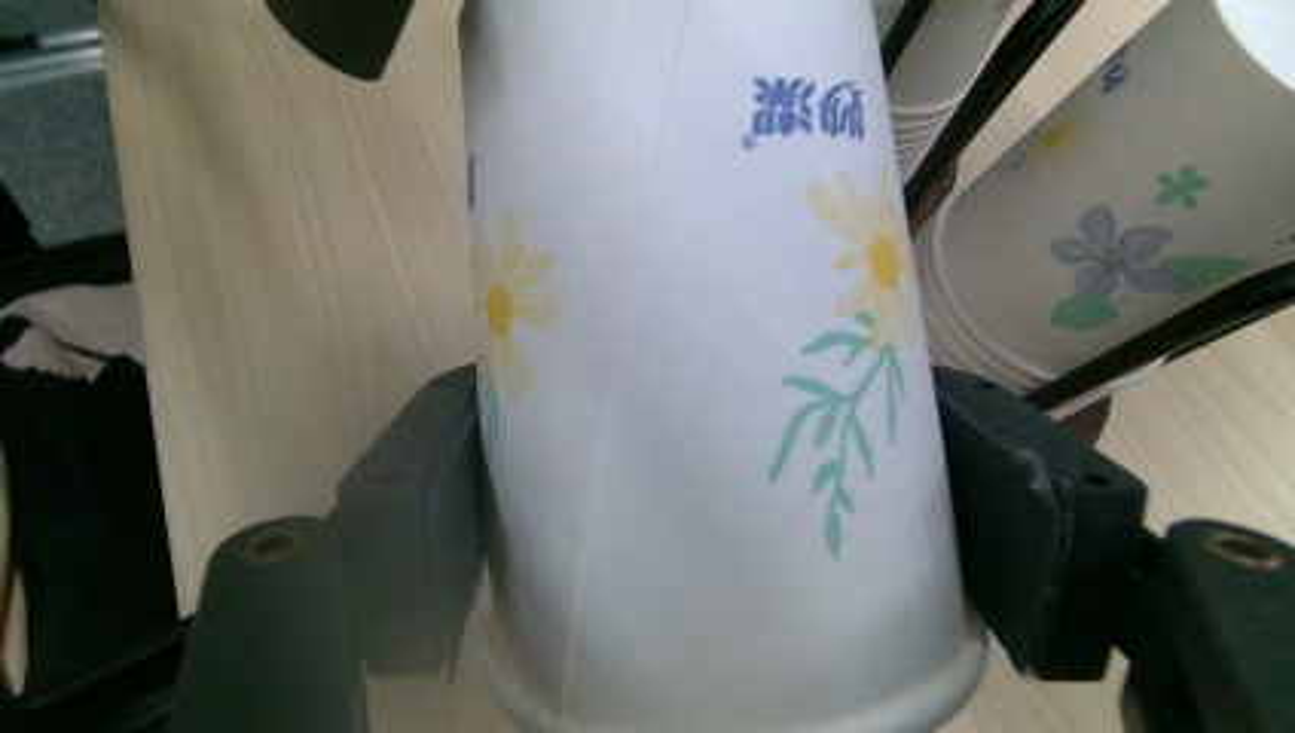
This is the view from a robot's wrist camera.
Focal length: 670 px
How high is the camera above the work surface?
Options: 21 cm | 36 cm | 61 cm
21 cm
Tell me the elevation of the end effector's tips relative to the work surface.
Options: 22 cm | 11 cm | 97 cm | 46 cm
11 cm
